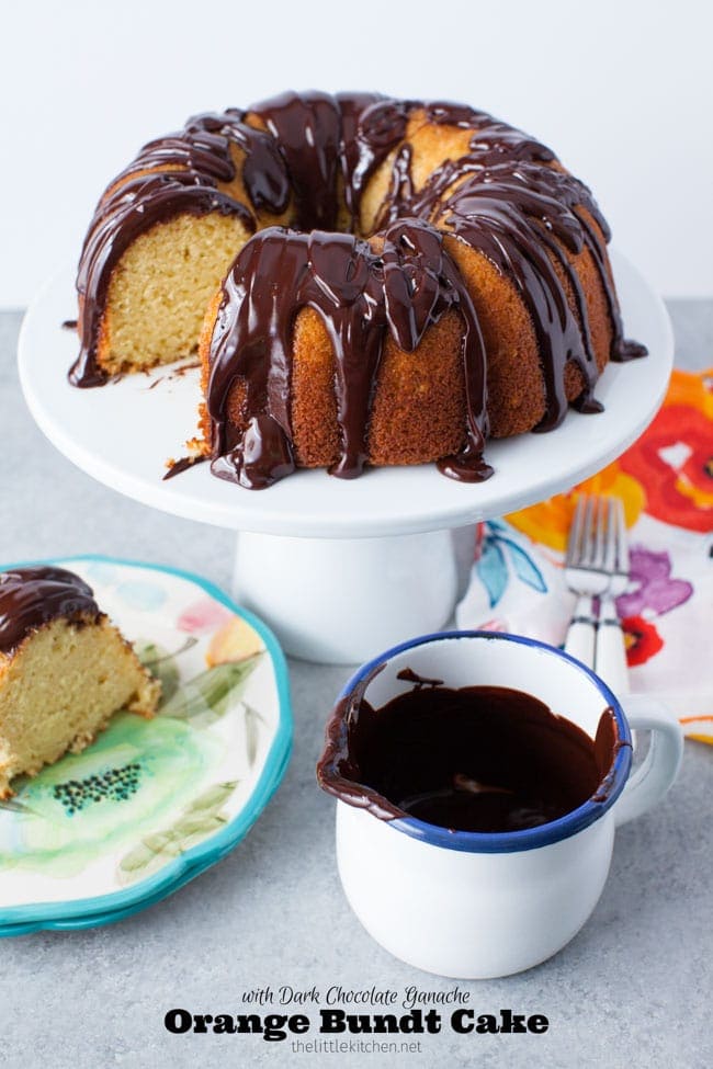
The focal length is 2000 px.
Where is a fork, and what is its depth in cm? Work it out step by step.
Location: (600, 582)
Edge pixels: (593, 495), (615, 692)
Size in the image = √((615 - 593)² + (692 - 495)²) = 198 px
True size ≈ 8.6 cm
Depth = focal length × true size / size in the image = 2000 × 8.6 / 198 = 86.9 cm
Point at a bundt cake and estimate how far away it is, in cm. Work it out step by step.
Location: (351, 285)
Edge pixels: (79, 268), (614, 303)
Size in the image = √((614 - 79)² + (303 - 268)²) = 536 px
True size ≈ 20.8 cm
Depth = focal length × true size / size in the image = 2000 × 20.8 / 536 = 77.6 cm
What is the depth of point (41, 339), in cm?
83.5
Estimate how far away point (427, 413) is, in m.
0.76
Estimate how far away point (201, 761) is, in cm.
78.1
